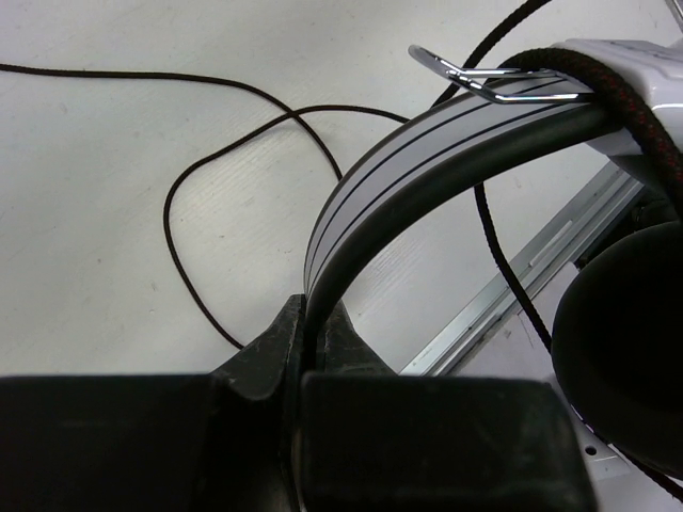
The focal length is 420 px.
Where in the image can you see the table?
[213,171]

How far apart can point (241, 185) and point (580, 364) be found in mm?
278

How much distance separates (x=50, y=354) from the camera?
31.3cm

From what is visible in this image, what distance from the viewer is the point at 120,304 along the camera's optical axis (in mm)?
327

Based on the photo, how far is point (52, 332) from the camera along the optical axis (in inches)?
12.32

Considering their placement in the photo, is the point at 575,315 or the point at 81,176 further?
the point at 81,176

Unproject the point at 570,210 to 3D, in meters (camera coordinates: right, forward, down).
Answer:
(0.261, 0.458, -0.054)

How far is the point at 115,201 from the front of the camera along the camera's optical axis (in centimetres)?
32.6

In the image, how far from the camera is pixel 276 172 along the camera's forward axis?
0.363 metres

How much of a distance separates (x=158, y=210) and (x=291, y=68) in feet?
0.553

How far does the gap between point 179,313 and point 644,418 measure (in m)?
0.304

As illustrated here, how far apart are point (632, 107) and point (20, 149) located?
37.2 cm

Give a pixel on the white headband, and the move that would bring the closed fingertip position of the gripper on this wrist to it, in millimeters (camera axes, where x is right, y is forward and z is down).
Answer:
(427, 149), offset (28, -50, -43)

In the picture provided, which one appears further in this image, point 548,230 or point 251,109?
point 548,230

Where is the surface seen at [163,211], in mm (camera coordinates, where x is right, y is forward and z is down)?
(-137, 336, -39)

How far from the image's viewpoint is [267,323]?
0.361 metres

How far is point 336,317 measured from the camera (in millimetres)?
118

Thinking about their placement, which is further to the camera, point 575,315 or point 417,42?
point 417,42

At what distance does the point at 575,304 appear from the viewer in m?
0.173
